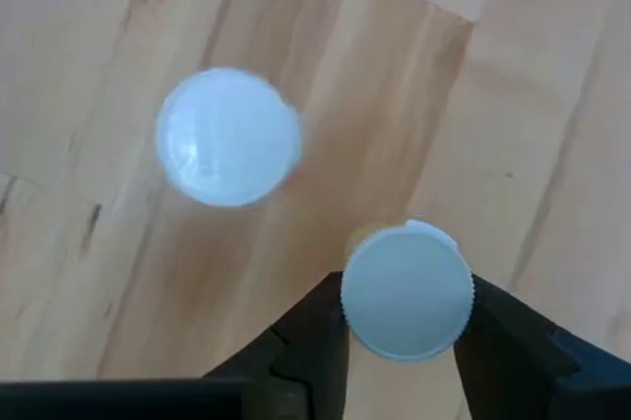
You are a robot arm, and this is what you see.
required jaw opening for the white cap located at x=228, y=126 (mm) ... 26
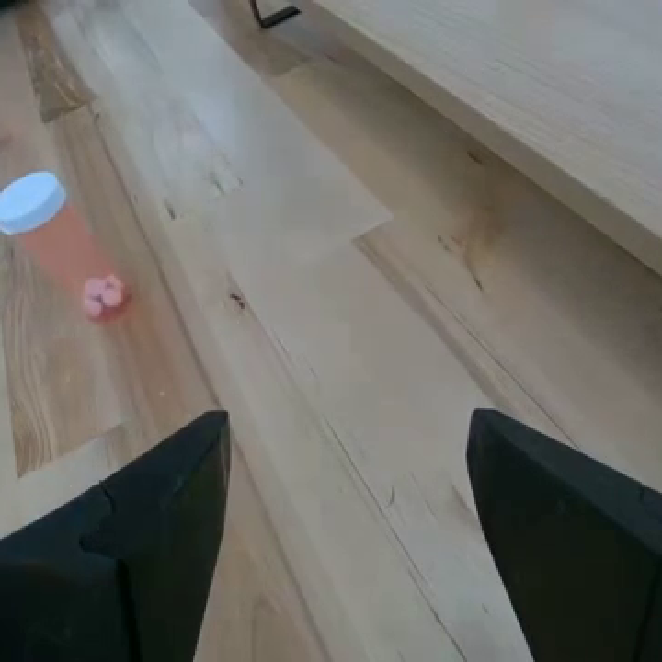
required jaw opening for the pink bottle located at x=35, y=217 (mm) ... 24
